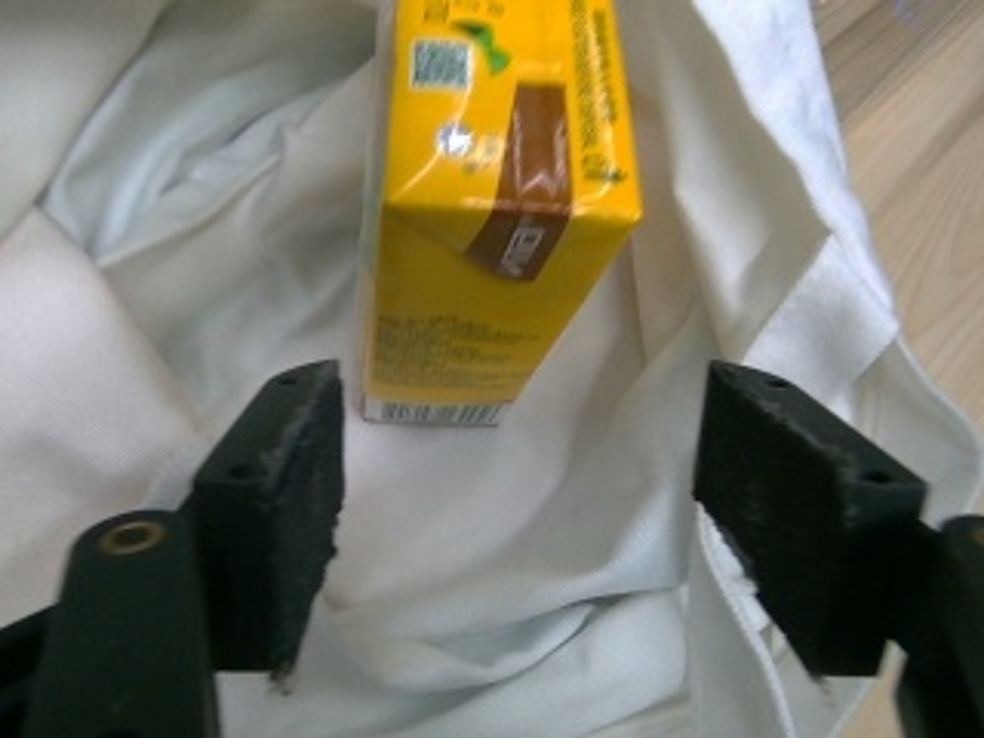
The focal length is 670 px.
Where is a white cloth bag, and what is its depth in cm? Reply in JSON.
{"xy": [90, 155], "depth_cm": 17.1}
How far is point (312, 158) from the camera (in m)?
0.201
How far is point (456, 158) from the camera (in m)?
0.101
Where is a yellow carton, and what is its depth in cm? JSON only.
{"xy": [502, 219], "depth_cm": 10.2}
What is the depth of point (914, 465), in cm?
16.1
